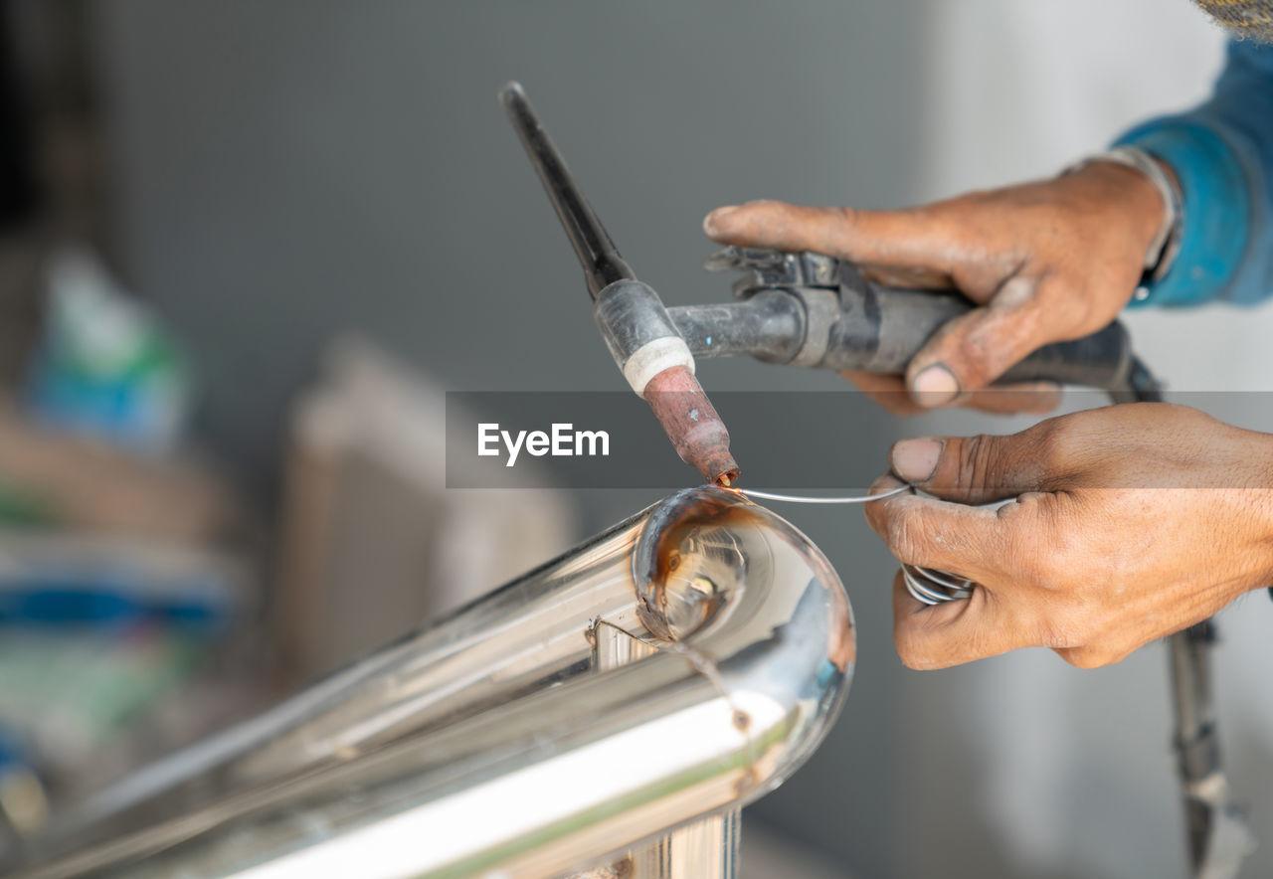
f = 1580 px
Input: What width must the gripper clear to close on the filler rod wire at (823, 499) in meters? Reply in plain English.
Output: About 0.002 m across.
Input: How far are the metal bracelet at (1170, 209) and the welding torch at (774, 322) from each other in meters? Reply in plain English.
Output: My estimate is 0.242 m.
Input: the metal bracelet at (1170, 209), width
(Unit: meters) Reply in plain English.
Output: 0.057 m or so.
